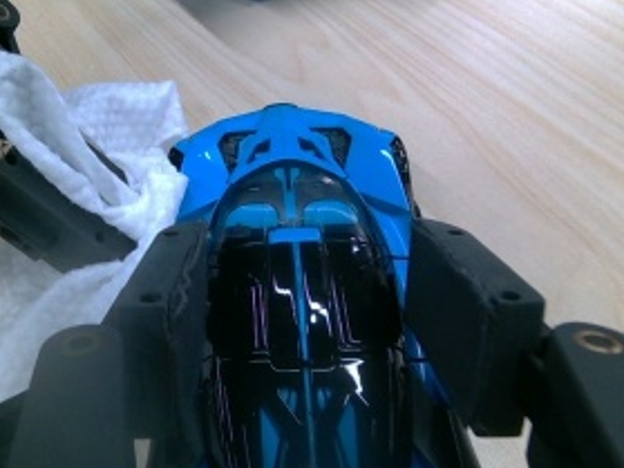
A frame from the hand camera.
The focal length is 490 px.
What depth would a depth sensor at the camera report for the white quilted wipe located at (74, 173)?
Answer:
roughly 0.113 metres
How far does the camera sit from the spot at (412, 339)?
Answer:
roughly 0.090 metres
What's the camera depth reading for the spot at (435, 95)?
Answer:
roughly 0.183 metres
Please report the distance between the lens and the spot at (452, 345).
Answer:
roughly 0.078 metres
